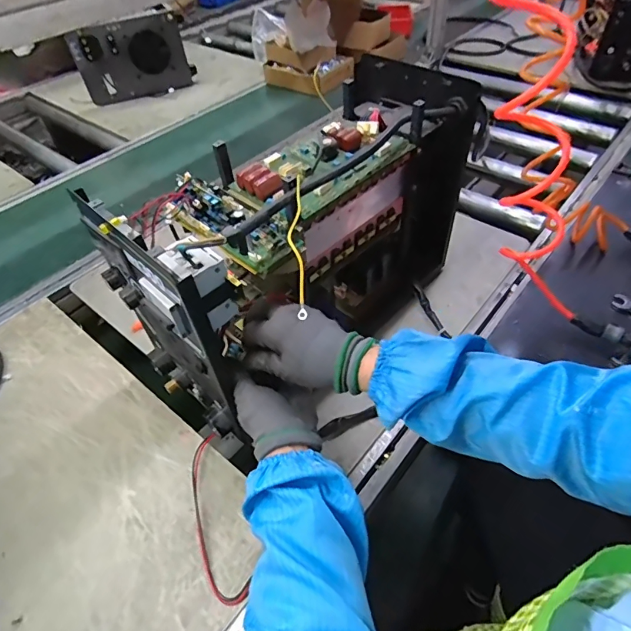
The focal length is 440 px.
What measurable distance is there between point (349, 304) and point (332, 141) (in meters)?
0.253

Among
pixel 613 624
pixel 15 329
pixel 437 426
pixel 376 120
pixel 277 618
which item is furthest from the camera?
pixel 15 329

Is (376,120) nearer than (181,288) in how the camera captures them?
No

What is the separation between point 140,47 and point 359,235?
44.00 inches

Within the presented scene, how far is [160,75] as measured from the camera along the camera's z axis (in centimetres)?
134.9

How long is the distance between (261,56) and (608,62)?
101.7cm

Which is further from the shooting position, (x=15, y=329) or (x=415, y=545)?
(x=415, y=545)

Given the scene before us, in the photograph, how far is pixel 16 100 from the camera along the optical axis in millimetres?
1445

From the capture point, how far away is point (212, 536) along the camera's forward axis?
0.492 meters

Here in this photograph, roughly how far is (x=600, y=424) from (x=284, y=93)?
135.1 centimetres

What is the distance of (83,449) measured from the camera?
0.573 m

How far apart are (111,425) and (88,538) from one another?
142 mm

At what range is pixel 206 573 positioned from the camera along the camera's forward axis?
0.468 meters

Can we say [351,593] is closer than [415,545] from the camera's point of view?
Yes

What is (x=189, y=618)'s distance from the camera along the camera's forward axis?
1.454 ft

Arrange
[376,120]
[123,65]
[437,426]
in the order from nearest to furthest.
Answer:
[437,426] → [376,120] → [123,65]

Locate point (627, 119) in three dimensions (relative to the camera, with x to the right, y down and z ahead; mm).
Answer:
(854, -536, 1199)

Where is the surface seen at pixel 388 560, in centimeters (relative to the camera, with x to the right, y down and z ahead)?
(17.7, 59.1, 105.4)

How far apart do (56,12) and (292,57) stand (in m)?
0.782

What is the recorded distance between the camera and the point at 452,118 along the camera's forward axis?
600mm

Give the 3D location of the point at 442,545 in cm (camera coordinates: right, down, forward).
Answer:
(31.2, 56.4, 107.1)

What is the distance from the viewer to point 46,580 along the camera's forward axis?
472 mm

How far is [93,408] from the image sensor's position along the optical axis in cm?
61.3
